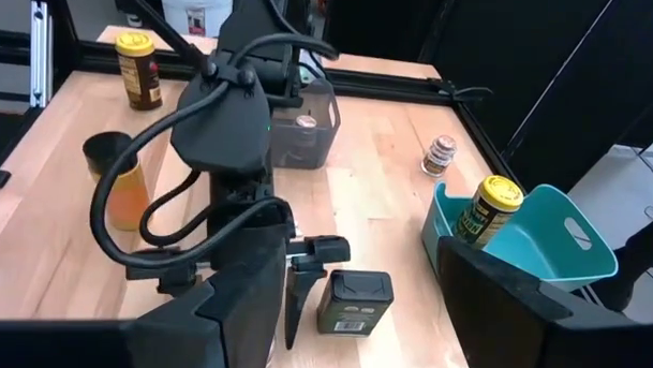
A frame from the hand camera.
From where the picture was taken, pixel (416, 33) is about 1.330 m away.
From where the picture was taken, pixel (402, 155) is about 0.595 m away.
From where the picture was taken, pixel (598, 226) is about 1.900 m away.
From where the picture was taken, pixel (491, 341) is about 0.074 m away.
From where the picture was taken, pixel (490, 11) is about 1.223 m away.
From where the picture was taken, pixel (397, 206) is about 0.505 m away.
